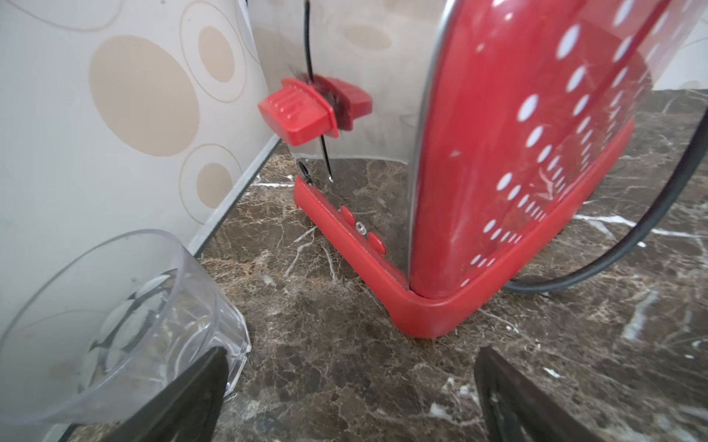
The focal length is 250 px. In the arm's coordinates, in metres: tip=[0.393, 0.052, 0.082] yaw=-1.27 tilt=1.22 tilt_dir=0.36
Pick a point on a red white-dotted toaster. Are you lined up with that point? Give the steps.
Red white-dotted toaster: at (517, 152)
Going straight down, the gripper lands at: (371, 398)
Offset right in the image ≈ 0.060 m
Offset up in the image ≈ 0.039 m
Image right, in the arm's axes = (cos(yaw), sin(yaw)) = (cos(-1.27), sin(-1.27)) = (0.296, -0.955)
Image up, in the arm's axes = (-sin(yaw), cos(yaw)) = (0.955, 0.296)
Move = offset right × image right + offset up × image up = 0.060 × (0.296, -0.955) + 0.039 × (0.955, 0.296) = (0.055, -0.046) m
Goal = tip + move = (0.393, 0.052) + (0.055, -0.046) = (0.448, 0.006) m
Length of the move = √(0.055² + (-0.046)²) = 0.072 m
Lined up (within 0.02 m)? 0.072 ≥ 0.02, so no
